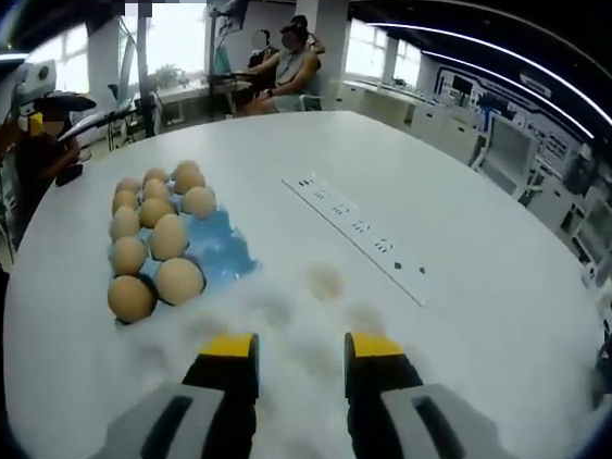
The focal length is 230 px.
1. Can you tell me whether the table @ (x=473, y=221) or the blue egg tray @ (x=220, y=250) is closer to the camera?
blue egg tray
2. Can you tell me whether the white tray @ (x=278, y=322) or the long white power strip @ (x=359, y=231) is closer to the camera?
white tray
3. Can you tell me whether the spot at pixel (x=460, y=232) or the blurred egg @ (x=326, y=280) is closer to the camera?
blurred egg @ (x=326, y=280)
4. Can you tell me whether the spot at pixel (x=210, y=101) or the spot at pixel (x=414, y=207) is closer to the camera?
spot at pixel (x=414, y=207)
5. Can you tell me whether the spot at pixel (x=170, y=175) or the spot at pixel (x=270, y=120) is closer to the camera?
spot at pixel (x=170, y=175)
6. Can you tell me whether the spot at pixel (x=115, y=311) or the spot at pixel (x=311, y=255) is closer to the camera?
spot at pixel (x=115, y=311)
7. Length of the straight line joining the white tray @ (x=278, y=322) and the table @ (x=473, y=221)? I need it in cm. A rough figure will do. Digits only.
40
